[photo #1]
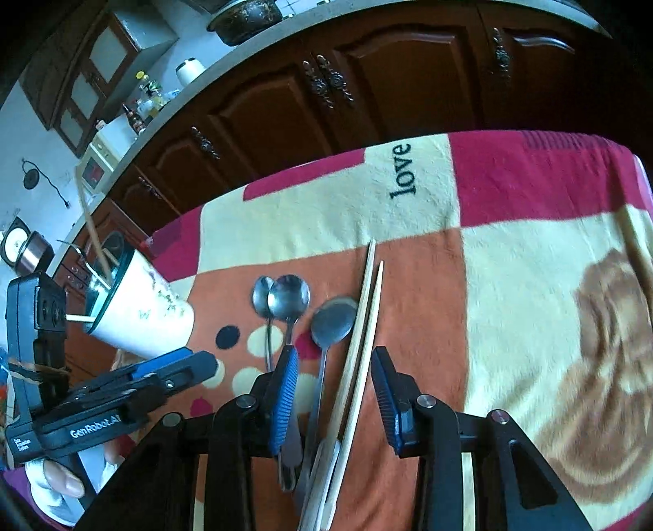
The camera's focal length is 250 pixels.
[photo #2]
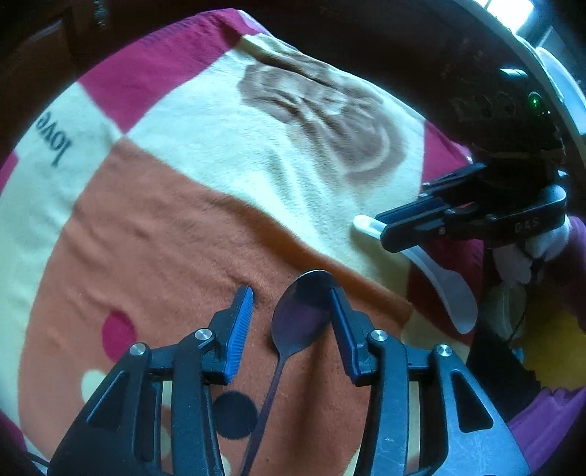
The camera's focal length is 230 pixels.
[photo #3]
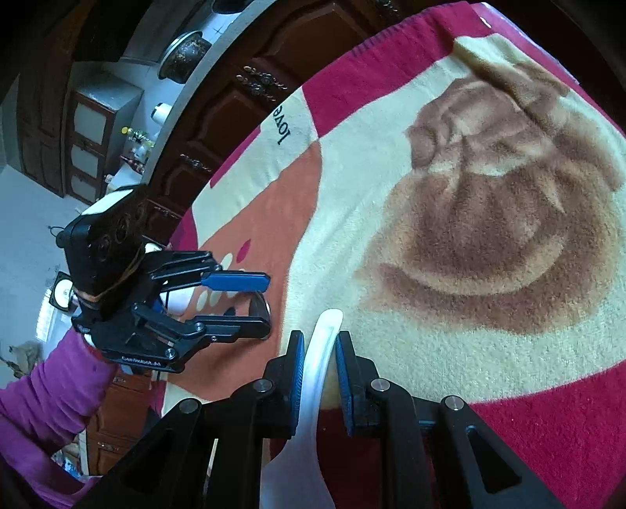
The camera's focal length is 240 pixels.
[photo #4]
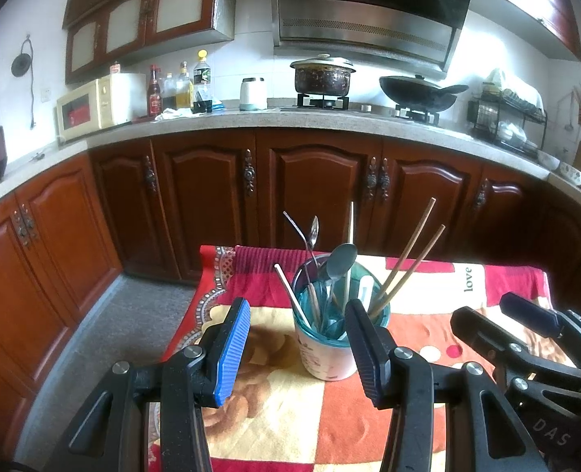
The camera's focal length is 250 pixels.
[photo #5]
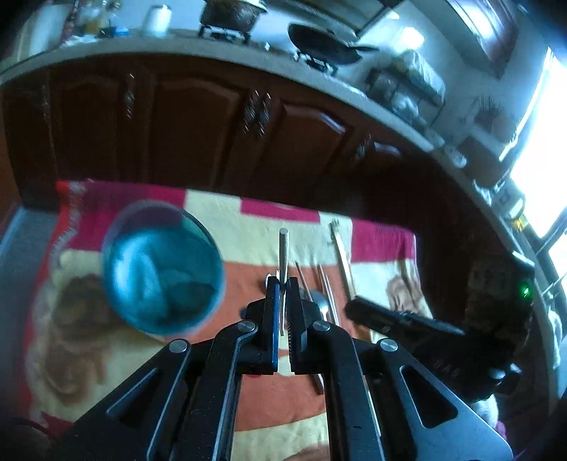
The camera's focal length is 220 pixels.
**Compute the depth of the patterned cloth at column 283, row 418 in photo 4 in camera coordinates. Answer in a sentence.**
The depth is 257 millimetres.

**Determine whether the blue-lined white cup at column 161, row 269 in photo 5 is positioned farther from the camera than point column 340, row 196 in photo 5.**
No.

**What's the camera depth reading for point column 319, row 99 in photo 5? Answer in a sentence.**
I'd say 599 millimetres.

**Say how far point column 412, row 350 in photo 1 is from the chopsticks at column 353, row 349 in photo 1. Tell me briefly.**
Close to 41 millimetres.

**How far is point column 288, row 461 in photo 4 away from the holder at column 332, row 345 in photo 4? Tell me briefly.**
Around 161 millimetres, point to point.

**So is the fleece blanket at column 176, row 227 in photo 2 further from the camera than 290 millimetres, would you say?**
No.

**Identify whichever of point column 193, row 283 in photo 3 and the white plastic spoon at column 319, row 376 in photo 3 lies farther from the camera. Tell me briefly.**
Probably point column 193, row 283 in photo 3.

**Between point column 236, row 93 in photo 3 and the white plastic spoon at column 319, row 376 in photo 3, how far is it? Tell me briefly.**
772 millimetres

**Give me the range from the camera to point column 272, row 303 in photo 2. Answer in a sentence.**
The depth is 125 millimetres.

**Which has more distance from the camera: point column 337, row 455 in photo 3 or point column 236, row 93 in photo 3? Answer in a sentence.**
Point column 236, row 93 in photo 3 is farther.

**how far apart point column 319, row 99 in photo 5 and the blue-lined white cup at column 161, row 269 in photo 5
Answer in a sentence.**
They're about 657 millimetres apart.

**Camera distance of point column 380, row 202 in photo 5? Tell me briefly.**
Approximately 1025 millimetres.

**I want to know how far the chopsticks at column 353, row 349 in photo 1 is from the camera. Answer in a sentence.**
The depth is 171 millimetres.

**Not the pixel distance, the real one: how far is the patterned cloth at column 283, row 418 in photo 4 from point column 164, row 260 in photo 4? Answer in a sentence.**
The distance is about 994 millimetres.

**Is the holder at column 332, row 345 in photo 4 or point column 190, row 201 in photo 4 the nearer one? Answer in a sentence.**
The nearer one is the holder at column 332, row 345 in photo 4.

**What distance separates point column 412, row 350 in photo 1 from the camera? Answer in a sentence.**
Its depth is about 160 millimetres.

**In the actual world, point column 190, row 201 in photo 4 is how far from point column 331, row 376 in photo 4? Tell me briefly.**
About 800 millimetres.

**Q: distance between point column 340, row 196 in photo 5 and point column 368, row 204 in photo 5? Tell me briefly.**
roughly 182 millimetres

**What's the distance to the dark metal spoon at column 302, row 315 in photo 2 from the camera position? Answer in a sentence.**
It's roughly 119 millimetres from the lens.

